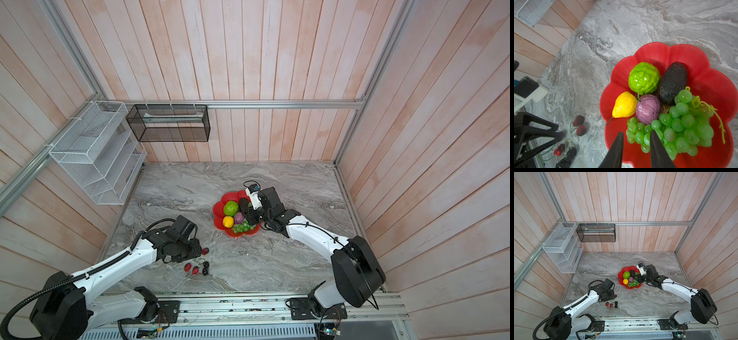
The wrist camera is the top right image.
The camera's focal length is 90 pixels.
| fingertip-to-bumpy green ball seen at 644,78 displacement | right by 1.9 cm / up by 1.1 cm / forward by 10.5 cm |
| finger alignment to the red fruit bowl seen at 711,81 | right by 14.0 cm / up by 1.2 cm |
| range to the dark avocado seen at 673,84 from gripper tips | 11.8 cm |
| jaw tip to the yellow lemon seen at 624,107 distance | 10.7 cm |
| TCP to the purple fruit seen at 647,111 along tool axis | 7.3 cm |
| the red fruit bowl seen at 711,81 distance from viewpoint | 17.0 cm |
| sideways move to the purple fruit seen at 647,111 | right by 2.5 cm |
